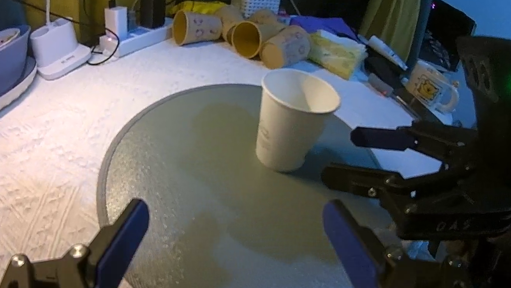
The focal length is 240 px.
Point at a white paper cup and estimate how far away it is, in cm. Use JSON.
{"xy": [288, 120], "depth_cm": 18.3}
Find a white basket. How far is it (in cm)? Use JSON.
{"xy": [247, 0], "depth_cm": 47.8}
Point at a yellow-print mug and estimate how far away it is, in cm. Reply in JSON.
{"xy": [427, 84], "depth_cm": 38.3}
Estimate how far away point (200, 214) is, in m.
0.189
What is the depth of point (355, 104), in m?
0.366
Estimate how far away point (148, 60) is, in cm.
38.1
